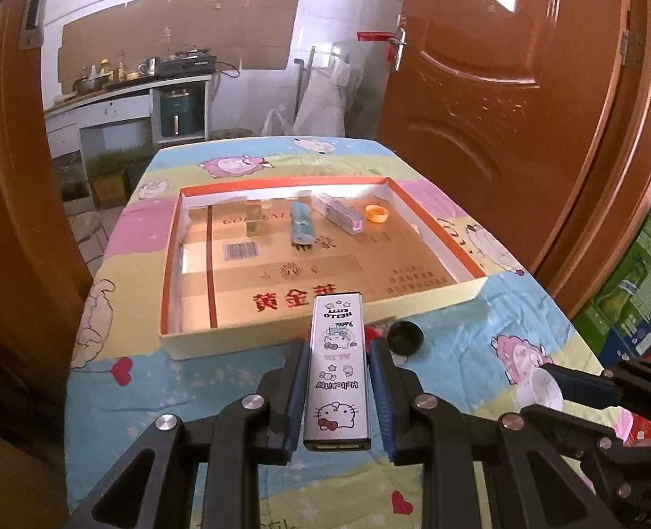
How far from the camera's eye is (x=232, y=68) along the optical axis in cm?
156.5

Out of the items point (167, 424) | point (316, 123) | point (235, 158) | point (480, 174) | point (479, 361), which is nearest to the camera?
point (167, 424)

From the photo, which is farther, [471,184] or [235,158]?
[471,184]

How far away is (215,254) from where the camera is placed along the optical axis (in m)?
0.282

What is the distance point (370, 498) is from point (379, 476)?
0.055 feet

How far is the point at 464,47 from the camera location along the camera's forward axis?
0.589 meters

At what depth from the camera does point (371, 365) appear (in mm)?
107

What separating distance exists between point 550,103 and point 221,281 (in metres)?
0.712

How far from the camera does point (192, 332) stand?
7.04 inches

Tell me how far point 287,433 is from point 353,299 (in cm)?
8.2

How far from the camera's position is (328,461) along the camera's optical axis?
155 mm

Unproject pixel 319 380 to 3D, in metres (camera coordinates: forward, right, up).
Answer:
(0.111, -0.003, -0.047)

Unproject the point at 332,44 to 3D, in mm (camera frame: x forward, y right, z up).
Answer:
(1697, 25, 1633)

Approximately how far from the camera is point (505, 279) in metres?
0.321

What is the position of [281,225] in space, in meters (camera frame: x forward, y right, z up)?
(0.338, -0.052, 0.046)

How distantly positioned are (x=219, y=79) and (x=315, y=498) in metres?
2.122

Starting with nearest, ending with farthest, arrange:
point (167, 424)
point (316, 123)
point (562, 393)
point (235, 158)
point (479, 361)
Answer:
point (167, 424)
point (562, 393)
point (479, 361)
point (235, 158)
point (316, 123)

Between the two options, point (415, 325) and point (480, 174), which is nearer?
point (415, 325)

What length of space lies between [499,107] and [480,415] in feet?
2.340

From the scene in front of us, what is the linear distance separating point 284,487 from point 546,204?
693 millimetres

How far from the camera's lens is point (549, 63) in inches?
14.79

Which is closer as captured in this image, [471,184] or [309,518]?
[309,518]

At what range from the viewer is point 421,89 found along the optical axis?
815 millimetres
